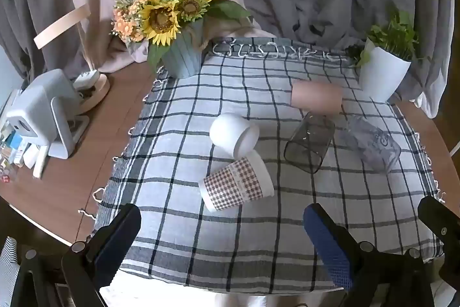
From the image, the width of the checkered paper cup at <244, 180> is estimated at 5.6 cm.
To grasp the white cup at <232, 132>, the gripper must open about 8.3 cm.
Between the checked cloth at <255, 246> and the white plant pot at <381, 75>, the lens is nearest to the checked cloth.
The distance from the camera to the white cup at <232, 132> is 30.6 cm.
